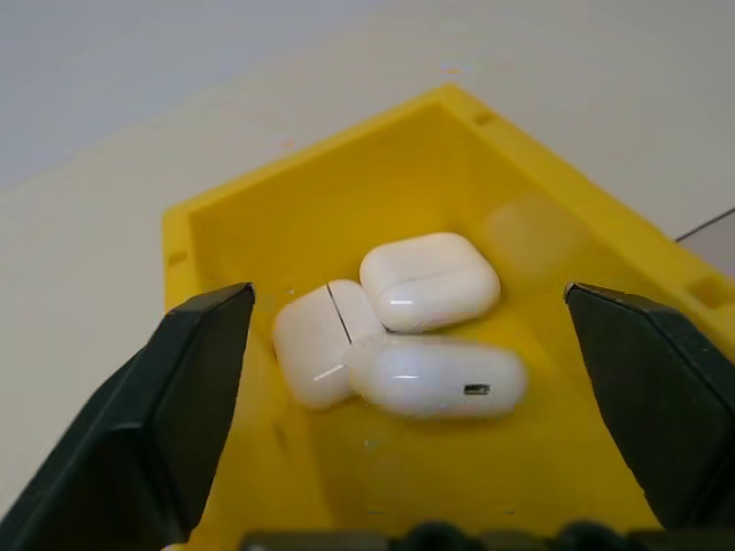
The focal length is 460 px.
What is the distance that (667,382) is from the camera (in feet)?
0.226

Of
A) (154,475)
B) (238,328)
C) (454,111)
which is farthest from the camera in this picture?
(454,111)

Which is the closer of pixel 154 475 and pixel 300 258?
pixel 154 475

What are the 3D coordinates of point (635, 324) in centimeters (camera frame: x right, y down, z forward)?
(4.6, 0.8, 7.8)

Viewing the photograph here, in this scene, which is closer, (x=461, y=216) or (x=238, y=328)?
(x=238, y=328)

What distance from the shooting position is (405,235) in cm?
19.0

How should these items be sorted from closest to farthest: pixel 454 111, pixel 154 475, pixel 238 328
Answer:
1. pixel 154 475
2. pixel 238 328
3. pixel 454 111

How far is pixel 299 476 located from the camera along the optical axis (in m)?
0.137

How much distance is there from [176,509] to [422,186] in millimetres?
144

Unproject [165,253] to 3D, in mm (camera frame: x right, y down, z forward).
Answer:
(-64, -8, 143)

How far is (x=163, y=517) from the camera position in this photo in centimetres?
6.4

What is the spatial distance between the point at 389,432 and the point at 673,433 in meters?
0.100

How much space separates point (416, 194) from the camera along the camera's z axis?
0.182m

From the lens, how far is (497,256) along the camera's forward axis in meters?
0.166

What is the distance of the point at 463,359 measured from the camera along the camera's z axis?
0.465 feet

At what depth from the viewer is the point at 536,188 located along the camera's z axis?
0.125 meters

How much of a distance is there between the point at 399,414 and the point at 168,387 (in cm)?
9.4

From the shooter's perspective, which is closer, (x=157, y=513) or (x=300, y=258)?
(x=157, y=513)

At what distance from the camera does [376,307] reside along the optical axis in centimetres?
16.4

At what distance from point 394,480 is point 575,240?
0.092 metres

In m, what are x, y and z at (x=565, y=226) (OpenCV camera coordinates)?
(0.052, -0.013, 0.119)

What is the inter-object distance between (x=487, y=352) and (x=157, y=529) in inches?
4.21
